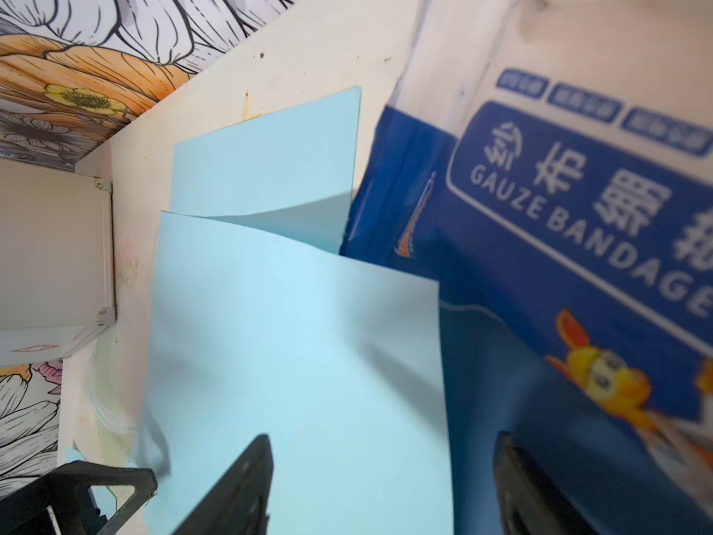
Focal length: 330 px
**Question:** how far ahead along the gripper direction is the light sky-blue paper sheet at column 296, row 335
**Answer:** Looks like 70 mm.

**Question:** right of the claw: the light sky-blue paper sheet at column 296, row 335?
**Answer:** no

